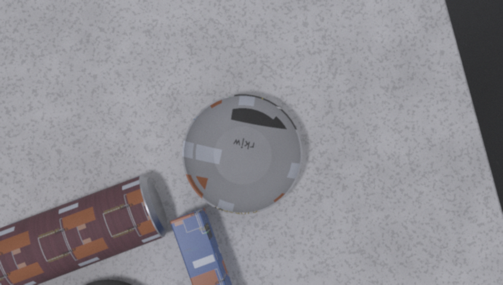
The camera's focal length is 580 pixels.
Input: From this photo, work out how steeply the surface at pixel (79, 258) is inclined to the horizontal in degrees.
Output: 45
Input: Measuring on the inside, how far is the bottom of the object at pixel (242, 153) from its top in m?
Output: 0.027
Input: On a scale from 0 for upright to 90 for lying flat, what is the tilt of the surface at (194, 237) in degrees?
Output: 90
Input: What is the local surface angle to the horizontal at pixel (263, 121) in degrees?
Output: 39
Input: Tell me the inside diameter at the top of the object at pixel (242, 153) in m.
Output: 0.094
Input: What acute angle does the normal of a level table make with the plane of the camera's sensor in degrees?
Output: 86
